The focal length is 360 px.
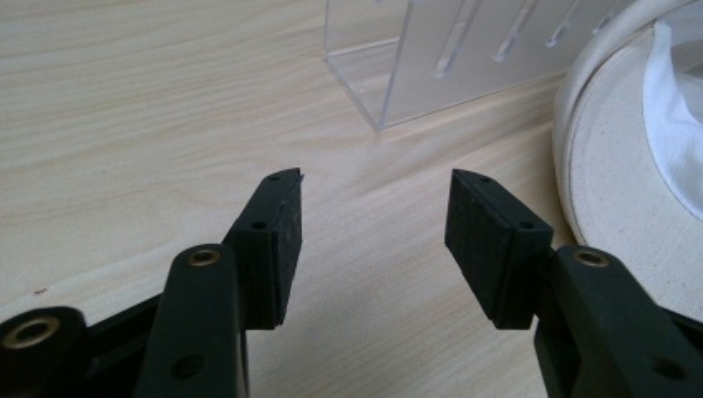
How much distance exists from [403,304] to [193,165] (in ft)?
0.356

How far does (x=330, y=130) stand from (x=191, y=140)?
6.6 cm

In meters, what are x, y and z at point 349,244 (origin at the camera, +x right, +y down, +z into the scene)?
(0.000, 0.019, 0.147)

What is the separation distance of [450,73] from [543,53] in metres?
0.069

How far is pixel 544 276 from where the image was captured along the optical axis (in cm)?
7.2

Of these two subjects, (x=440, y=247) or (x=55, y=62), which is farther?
(x=55, y=62)

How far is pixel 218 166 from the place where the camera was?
160mm

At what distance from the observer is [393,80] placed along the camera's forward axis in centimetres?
15.6

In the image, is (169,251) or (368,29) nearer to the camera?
(169,251)

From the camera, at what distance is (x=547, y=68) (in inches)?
8.49

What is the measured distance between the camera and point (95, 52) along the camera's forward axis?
0.192m

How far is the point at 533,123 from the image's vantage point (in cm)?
20.3

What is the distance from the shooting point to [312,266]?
14.0 centimetres

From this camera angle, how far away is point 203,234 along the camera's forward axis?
0.466ft

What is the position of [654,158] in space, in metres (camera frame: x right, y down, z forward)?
(0.141, -0.018, 0.165)

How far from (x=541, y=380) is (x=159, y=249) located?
0.484 feet

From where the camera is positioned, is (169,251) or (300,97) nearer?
(169,251)

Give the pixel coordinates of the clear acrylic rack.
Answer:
(463, 57)
